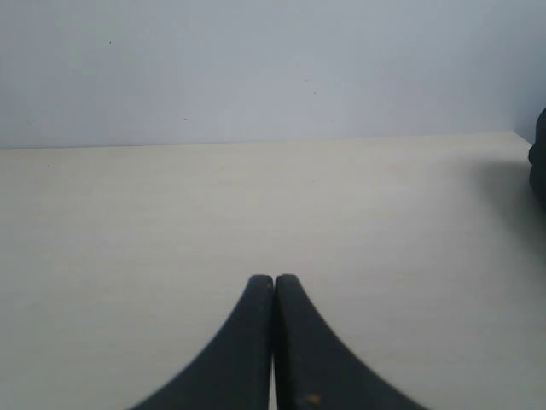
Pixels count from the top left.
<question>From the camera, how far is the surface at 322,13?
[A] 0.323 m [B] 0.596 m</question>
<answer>[B]</answer>
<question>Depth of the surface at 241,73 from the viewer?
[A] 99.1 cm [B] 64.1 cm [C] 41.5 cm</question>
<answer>[B]</answer>
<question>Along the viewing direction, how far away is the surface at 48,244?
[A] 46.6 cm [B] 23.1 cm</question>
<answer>[A]</answer>
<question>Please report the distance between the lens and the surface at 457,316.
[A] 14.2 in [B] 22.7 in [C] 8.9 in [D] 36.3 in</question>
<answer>[A]</answer>
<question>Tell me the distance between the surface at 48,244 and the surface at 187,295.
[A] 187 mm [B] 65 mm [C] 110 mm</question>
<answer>[A]</answer>
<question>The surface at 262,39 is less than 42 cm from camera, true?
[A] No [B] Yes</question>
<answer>[A]</answer>
